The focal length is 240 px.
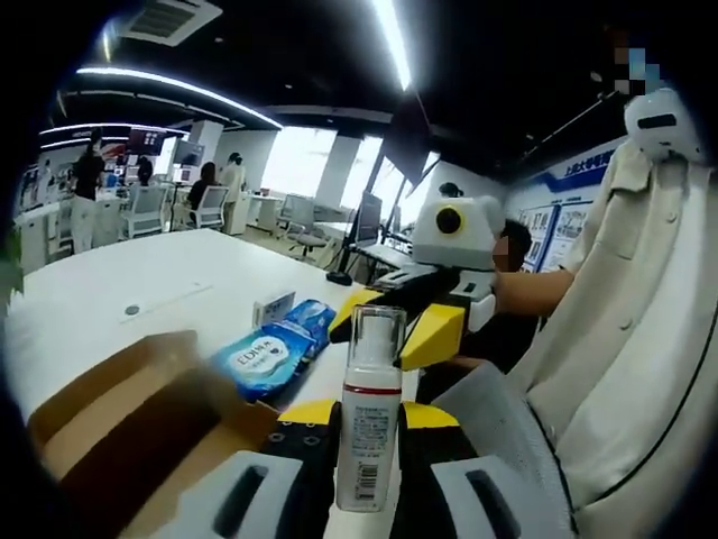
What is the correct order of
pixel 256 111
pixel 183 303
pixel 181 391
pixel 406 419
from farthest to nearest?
pixel 256 111, pixel 183 303, pixel 181 391, pixel 406 419

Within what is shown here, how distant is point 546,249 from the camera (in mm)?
1894

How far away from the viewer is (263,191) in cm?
432.3

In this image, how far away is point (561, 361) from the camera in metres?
0.21

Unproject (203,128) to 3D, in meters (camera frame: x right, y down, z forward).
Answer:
(-3.777, -3.736, 3.359)

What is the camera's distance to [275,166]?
4306 millimetres

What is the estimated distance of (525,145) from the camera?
2.36m

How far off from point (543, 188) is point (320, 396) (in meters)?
3.29

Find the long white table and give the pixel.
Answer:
(135, 281)

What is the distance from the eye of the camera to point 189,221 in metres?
2.20

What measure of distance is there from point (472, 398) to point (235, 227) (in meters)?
4.10

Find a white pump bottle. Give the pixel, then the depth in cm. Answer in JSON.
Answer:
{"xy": [368, 432], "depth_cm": 9.5}

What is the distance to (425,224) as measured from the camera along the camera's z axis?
199 millimetres

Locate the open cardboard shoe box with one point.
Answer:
(135, 427)

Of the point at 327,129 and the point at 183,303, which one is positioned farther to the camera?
the point at 327,129

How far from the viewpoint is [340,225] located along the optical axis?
2.68m

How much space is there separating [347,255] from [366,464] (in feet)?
3.43

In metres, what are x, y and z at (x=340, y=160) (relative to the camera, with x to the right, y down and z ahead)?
(-0.588, -2.647, 4.155)

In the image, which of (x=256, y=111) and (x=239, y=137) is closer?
(x=256, y=111)

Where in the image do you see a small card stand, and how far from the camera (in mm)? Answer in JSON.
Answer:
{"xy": [273, 307], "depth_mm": 461}

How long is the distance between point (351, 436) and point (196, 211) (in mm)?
3050
